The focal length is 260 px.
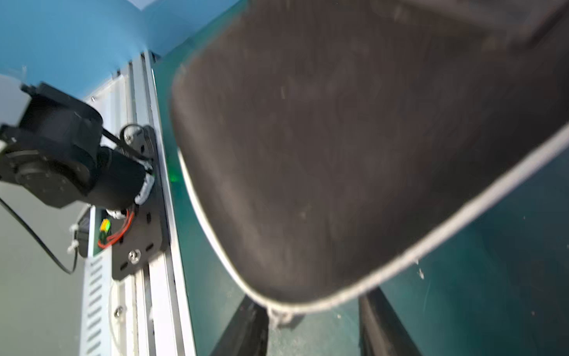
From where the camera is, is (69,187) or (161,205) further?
(161,205)

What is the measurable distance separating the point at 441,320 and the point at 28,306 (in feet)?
1.619

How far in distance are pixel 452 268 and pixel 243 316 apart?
18.2cm

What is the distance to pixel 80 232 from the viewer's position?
40.8 cm

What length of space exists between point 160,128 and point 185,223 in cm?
18.4

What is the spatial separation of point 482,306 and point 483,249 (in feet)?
0.122

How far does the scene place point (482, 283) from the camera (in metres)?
0.187

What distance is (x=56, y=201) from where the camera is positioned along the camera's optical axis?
29.8cm

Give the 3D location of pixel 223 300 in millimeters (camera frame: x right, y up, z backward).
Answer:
(-57, -108, -271)

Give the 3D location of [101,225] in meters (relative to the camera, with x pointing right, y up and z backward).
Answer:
(-0.249, -0.058, -0.389)

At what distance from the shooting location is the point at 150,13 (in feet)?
1.611

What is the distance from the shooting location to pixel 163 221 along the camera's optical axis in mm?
338

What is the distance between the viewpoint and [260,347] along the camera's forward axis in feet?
0.303

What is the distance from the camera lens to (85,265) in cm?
37.6

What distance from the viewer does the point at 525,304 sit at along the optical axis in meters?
0.173

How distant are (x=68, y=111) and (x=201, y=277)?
203 mm

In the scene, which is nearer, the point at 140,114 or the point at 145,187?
the point at 145,187

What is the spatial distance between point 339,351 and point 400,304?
57 millimetres

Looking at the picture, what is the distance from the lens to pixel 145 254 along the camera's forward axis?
32.7 cm

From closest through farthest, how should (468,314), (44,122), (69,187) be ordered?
(468,314) < (44,122) < (69,187)

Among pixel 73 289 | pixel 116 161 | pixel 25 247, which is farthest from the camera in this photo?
pixel 25 247

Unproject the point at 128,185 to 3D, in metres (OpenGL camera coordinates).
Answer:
(-0.188, -0.007, -0.338)
